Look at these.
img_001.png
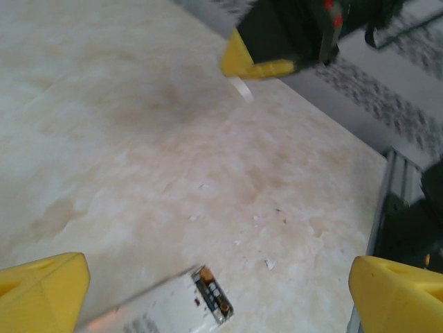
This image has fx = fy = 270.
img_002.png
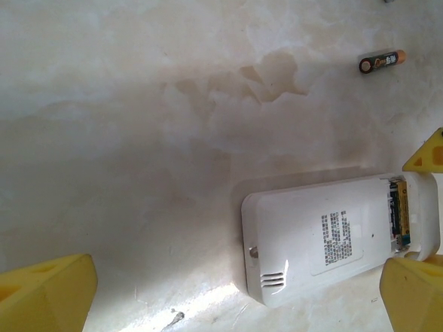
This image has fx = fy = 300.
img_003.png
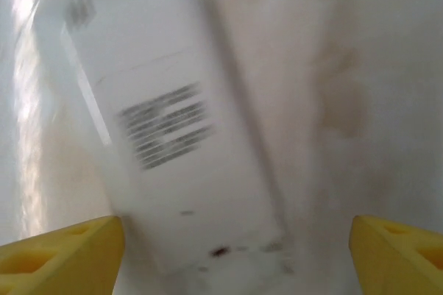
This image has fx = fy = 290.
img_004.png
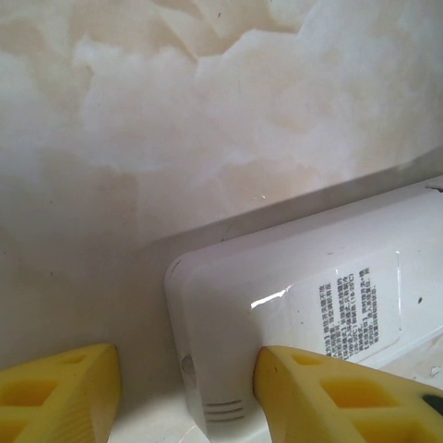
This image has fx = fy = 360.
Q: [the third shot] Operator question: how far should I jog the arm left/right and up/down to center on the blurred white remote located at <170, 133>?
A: left 2.3 centimeters / up 2.6 centimeters
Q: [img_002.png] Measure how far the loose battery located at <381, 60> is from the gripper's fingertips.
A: 17.5 centimeters
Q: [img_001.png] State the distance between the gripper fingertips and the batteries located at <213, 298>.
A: 15.8 centimeters
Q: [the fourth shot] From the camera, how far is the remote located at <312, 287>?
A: 9.4 centimeters
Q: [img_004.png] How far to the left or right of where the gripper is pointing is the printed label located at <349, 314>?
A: right 4.5 centimeters
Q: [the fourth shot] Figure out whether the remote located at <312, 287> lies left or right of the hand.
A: right
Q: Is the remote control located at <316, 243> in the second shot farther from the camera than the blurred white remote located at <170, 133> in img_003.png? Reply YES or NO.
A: YES
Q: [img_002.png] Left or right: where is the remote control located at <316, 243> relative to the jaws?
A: right
